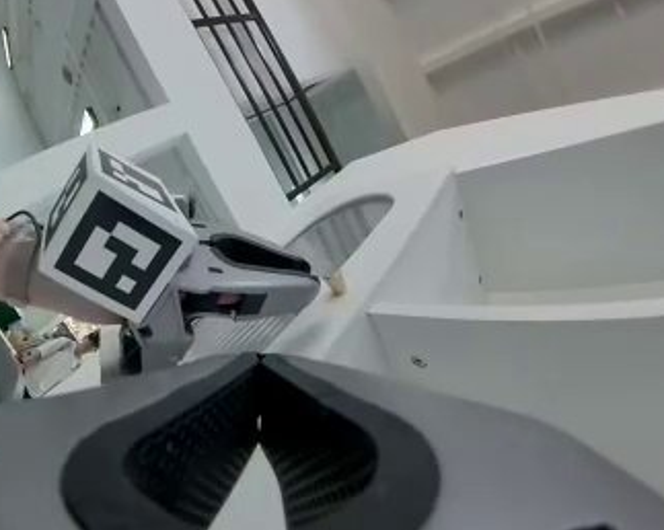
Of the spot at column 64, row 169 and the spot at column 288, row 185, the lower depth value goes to the spot at column 64, row 169.
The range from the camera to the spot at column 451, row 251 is 44.5 cm.
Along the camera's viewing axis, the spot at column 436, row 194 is 42.6 cm out.
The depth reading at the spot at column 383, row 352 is 30.4 cm.
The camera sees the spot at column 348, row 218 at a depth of 57.5 cm.
